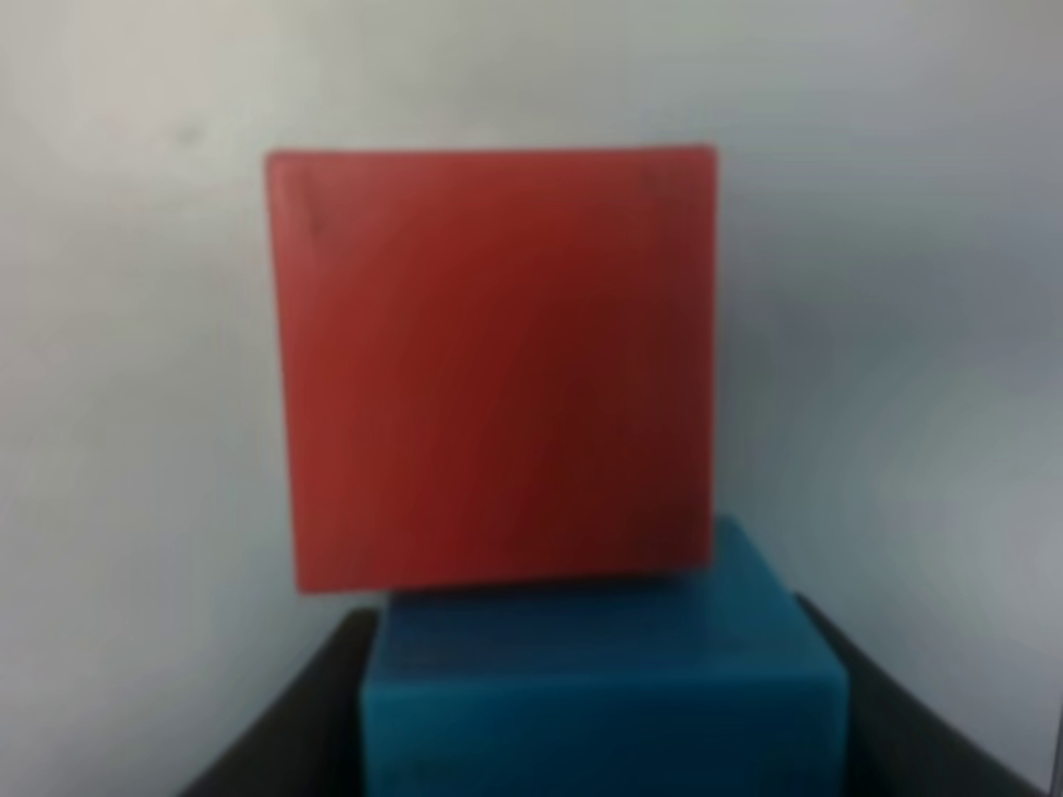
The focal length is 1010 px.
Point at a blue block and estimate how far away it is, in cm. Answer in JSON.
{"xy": [681, 684], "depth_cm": 9.0}
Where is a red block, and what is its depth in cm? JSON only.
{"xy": [495, 314], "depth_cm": 9.6}
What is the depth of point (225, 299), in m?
0.12
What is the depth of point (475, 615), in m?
0.10
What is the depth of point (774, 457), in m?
0.14
